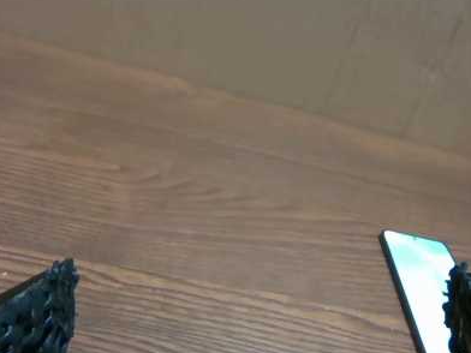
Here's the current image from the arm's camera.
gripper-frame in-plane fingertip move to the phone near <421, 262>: Right 15.2 cm and down 19.3 cm
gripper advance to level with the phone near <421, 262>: 22.2 cm
